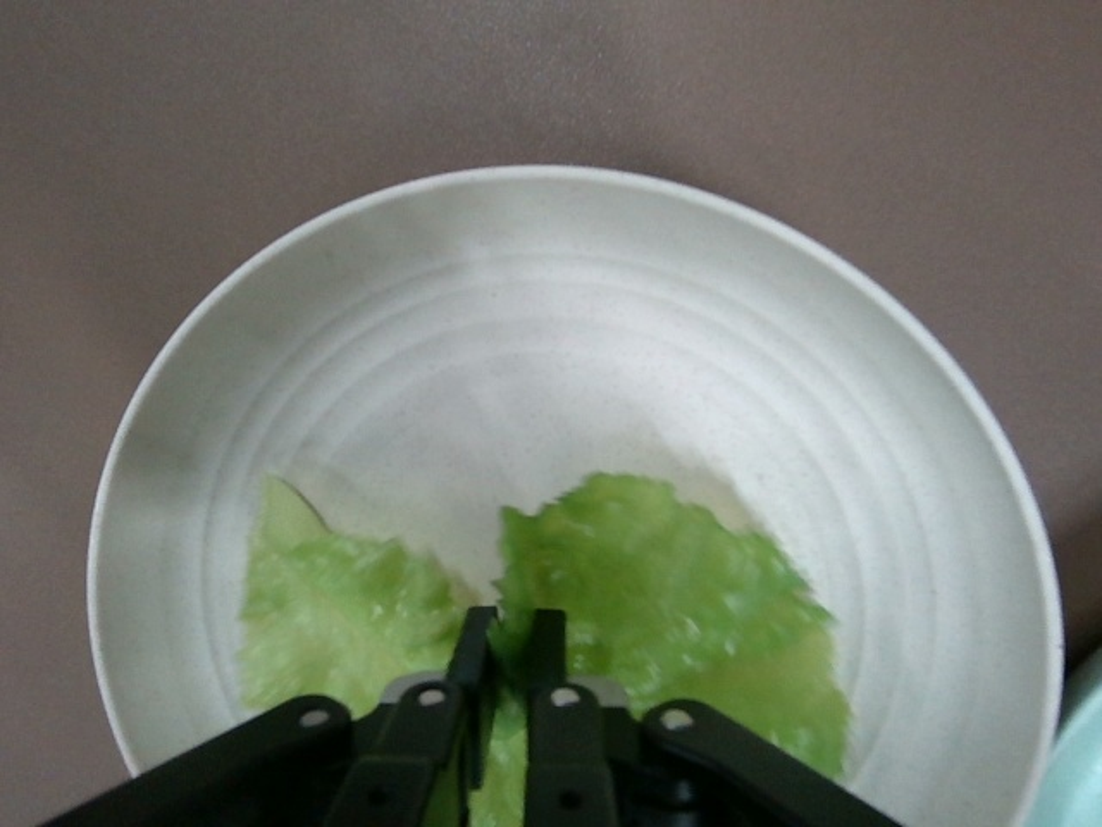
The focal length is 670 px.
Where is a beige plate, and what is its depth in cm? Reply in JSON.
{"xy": [569, 310], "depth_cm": 15.8}
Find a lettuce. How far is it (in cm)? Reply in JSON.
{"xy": [670, 584], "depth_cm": 15.7}
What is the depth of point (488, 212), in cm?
14.0
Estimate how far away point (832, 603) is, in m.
0.164
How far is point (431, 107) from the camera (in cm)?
16.3
